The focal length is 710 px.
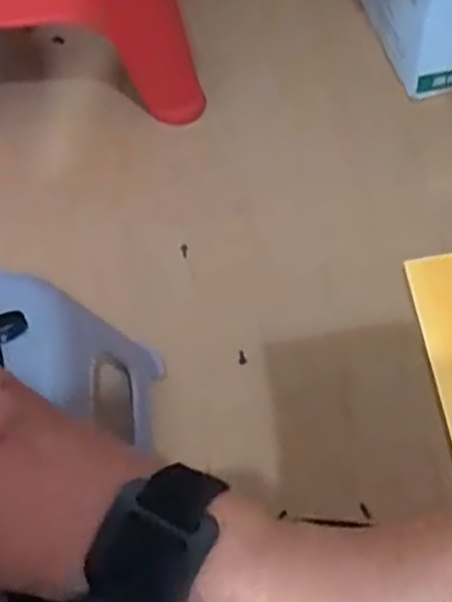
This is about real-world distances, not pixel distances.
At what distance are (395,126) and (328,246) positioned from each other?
8.78 inches

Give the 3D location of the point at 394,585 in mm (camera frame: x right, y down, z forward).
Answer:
(53, 88, 233)

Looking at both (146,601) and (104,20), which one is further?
(104,20)

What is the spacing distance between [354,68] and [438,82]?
0.568 ft

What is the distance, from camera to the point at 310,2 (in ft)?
3.932

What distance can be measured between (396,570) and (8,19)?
2.818 ft

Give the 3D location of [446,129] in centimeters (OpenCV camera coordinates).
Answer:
(34.8, -26.9, 106.5)

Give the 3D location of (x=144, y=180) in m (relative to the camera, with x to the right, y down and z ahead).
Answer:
(-0.143, -0.217, 1.258)

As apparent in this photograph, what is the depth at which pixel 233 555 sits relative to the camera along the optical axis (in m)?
0.240

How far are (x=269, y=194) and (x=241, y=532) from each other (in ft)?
3.148

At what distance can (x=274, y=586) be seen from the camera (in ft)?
0.769

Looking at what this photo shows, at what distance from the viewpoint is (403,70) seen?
1.029 meters

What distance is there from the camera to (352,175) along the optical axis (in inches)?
44.24

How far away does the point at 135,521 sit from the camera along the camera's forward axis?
24.6 centimetres

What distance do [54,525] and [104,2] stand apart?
81.0 cm

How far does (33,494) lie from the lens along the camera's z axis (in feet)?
0.843

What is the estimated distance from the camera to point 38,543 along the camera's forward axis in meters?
0.259

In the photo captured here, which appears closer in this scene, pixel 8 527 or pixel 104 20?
pixel 8 527

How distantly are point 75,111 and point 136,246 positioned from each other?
0.290 metres

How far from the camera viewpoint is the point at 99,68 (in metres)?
1.209
